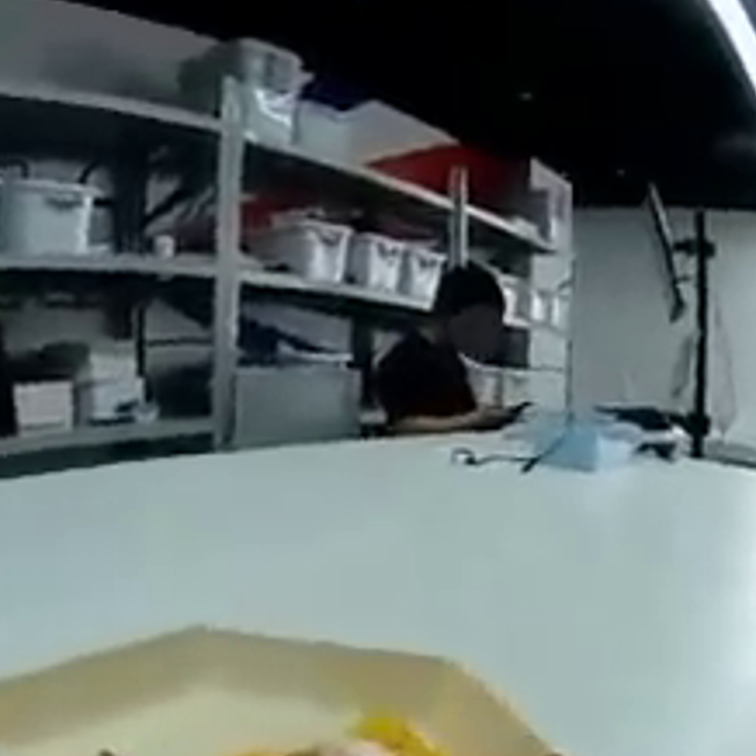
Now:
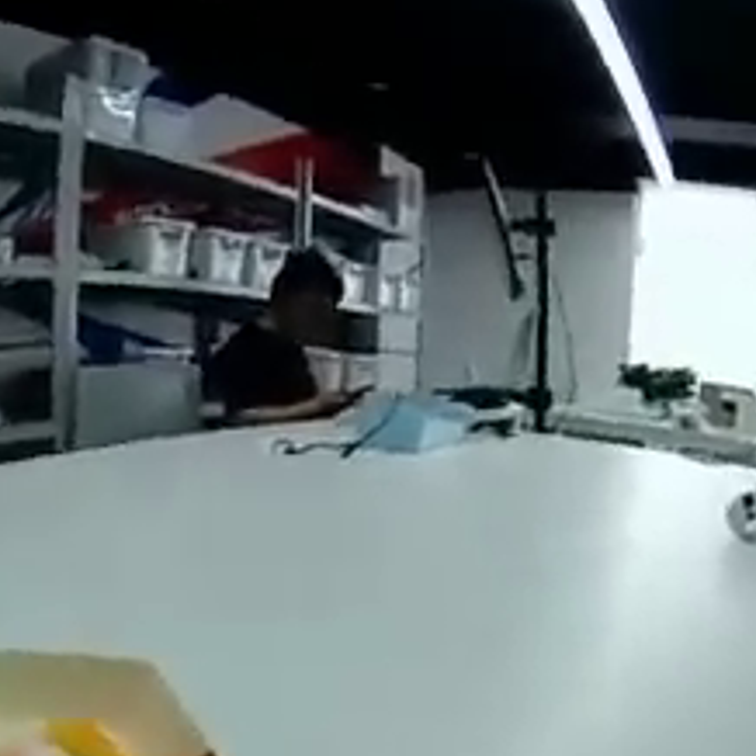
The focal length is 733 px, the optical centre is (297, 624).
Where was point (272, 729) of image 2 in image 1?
[549, 736]
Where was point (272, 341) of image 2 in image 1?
[433, 351]
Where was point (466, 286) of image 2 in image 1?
[616, 304]
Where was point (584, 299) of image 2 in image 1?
[737, 323]
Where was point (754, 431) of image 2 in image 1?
out of view
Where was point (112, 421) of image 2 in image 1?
[271, 422]
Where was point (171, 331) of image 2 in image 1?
[328, 335]
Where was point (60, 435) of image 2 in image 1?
[219, 432]
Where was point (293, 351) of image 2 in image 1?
[453, 363]
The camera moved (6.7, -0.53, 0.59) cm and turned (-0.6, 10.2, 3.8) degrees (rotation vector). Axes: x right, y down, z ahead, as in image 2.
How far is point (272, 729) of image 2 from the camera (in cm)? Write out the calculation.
Same point in image 1: (549, 736)
Lens distortion: too large to triangulate
Depth by eye ≈ 30.8 cm
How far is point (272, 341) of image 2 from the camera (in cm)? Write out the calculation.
Same point in image 1: (433, 351)
Lens distortion: too large to triangulate
Depth by eye ≈ 217.7 cm
